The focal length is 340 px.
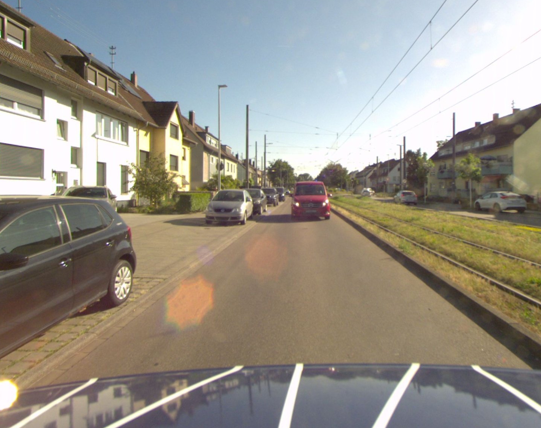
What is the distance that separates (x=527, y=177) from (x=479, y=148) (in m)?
8.39

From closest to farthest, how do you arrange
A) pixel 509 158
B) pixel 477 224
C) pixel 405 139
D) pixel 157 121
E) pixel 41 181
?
pixel 477 224
pixel 41 181
pixel 157 121
pixel 509 158
pixel 405 139

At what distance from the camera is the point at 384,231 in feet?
39.8

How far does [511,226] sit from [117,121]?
22.8 metres

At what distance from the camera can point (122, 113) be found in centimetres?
2219

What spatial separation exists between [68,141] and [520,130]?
139 feet

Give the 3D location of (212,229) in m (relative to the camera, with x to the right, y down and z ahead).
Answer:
(-2.16, 0.56, 13.53)

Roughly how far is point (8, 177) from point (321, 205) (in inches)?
528

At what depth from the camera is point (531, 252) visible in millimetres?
7906

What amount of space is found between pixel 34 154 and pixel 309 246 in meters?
13.8

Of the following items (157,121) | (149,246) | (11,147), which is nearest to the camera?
(149,246)

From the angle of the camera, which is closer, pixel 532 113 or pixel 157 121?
pixel 157 121

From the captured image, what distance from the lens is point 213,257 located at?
28.3ft

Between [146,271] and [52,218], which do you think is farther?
[146,271]

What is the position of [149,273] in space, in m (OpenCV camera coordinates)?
(-2.31, 1.12, 7.02)

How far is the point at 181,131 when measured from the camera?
31077 mm

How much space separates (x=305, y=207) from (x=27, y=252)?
1346 centimetres

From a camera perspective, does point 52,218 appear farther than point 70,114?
No

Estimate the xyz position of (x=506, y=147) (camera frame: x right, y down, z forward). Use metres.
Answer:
(26.75, -7.52, 36.05)

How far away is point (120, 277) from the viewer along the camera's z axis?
188 inches

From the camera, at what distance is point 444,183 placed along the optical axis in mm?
52484

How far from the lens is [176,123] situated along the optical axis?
29.8 metres

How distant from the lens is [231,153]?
6029 cm
